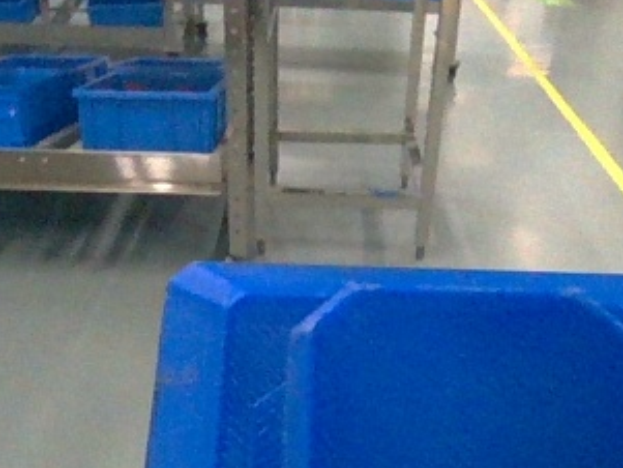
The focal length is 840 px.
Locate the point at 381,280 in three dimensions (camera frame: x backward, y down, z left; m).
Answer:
(-0.068, 0.004, -0.006)

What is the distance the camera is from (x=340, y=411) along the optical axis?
0.202 feet

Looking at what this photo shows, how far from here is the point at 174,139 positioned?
2.15 m

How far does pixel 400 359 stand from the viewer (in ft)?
0.21

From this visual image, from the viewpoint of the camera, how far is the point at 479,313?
0.07 metres

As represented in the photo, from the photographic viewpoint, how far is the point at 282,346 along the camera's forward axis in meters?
0.07

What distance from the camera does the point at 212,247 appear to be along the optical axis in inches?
98.38

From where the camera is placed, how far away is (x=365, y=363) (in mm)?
64

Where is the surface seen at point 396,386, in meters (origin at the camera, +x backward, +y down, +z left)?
(-0.064, 0.012, -0.007)

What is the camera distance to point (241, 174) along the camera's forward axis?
7.508ft

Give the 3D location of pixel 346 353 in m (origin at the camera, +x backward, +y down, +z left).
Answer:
(-0.064, 0.009, -0.003)

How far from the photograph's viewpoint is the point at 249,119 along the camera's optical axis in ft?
7.51
